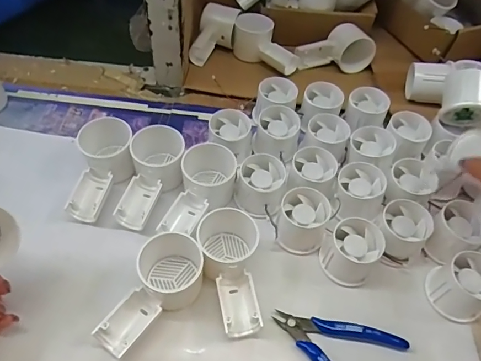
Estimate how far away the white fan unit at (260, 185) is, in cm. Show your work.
Edge pixels: (260, 153), (260, 218)
Real size ~ 7.4 cm
Size in pixels = 218 - 153 = 65 px
Focal length ~ 410 px
Distance from the camera = focal length * real size / size in pixels = 410 * 7.4 / 65 = 46.7 cm
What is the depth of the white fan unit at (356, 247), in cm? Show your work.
Edge pixels: (370, 221), (331, 280)
Real size ~ 7.2 cm
Size in pixels = sqrt((370 - 331)**2 + (280 - 221)**2) = 71 px
Distance from the camera = focal length * real size / size in pixels = 410 * 7.2 / 71 = 41.6 cm
